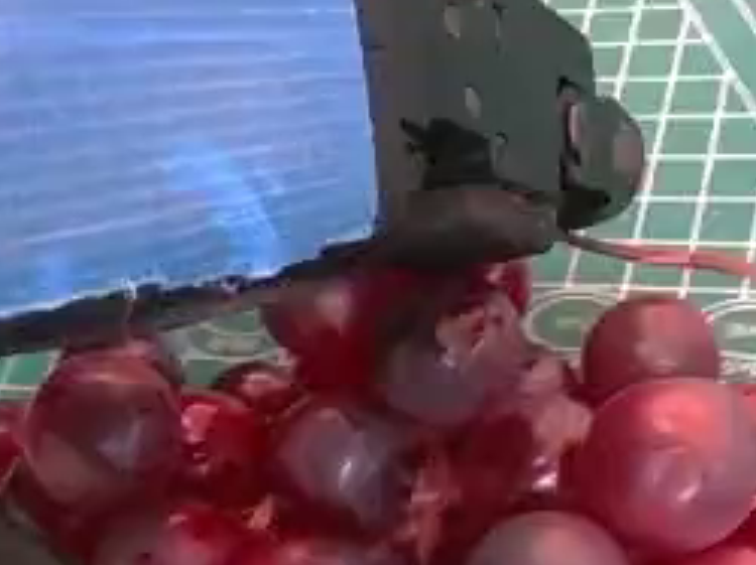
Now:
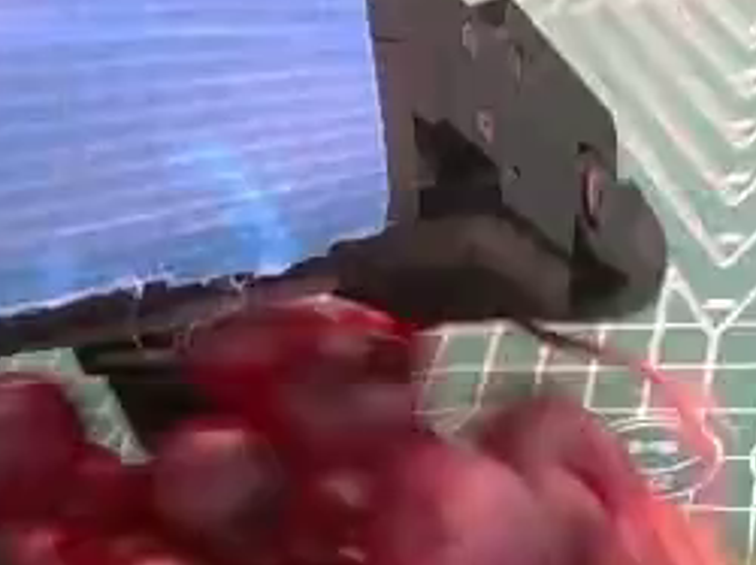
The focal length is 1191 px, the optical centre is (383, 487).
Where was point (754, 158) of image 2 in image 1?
out of view
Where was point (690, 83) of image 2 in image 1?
out of view
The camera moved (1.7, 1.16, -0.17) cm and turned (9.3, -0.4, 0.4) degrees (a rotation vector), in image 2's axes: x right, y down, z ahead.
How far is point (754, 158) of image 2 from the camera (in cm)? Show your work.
In image 1: out of view, so can't triangulate
Estimated depth ~ 22.4 cm
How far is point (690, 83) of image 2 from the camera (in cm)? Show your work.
In image 1: out of view, so can't triangulate
Estimated depth ~ 24.5 cm
